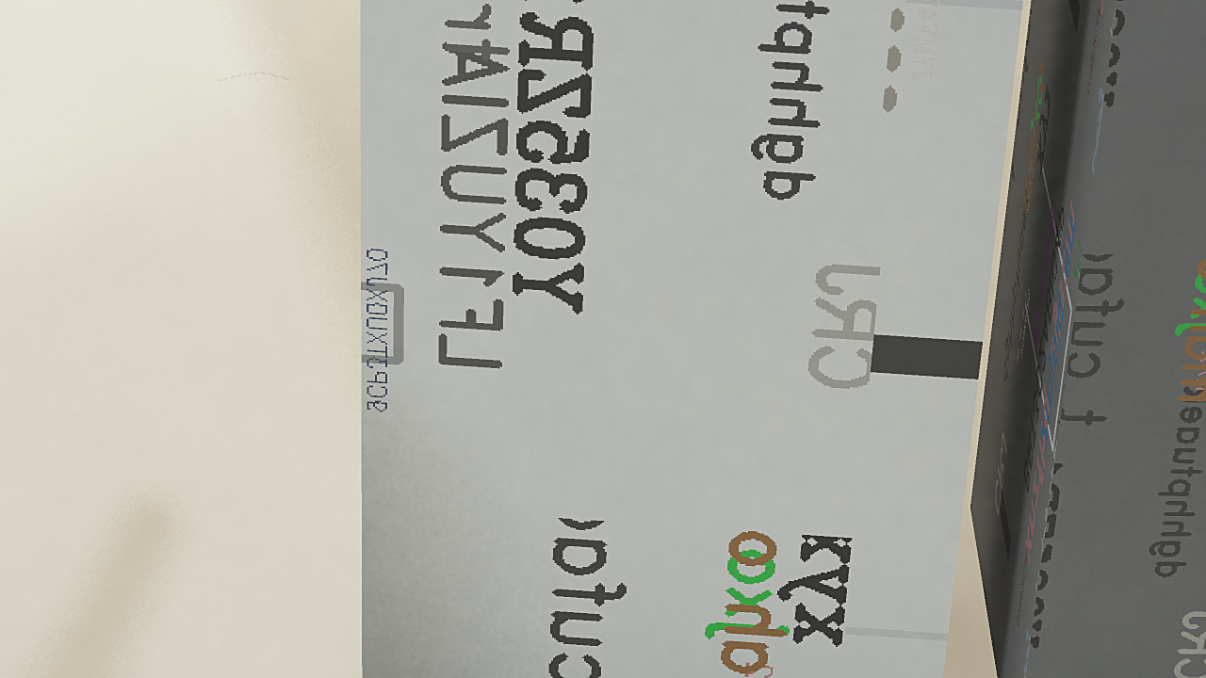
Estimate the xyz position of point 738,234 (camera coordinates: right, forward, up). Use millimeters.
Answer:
(20, 589, 16)

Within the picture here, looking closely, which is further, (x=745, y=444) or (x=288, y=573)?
(x=288, y=573)

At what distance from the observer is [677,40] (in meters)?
0.569

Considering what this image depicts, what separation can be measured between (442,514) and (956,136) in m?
0.109

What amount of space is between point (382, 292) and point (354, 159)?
0.595ft

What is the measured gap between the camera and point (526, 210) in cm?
58.9

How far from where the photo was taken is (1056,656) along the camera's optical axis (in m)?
0.629

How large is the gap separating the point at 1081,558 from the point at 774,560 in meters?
0.049

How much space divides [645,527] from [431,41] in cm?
9.6

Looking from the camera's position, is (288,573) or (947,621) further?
(288,573)

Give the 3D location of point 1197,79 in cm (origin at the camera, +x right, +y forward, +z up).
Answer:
(8.5, 56.2, 3.7)

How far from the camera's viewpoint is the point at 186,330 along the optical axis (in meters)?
0.732

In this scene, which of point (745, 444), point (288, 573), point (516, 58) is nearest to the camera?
point (516, 58)

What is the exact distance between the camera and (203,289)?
742mm

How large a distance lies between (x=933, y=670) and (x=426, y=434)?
0.306ft

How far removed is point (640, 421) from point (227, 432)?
122mm

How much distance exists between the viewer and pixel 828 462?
2.016 ft

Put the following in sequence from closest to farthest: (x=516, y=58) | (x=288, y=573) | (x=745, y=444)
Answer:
(x=516, y=58) → (x=745, y=444) → (x=288, y=573)

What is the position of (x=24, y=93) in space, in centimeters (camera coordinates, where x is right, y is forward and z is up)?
(-11.6, 79.2, 4.9)

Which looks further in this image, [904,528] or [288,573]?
[288,573]

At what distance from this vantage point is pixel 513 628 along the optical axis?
2.098 ft

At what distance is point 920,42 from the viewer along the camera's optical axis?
1.858 ft

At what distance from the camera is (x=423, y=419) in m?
0.614
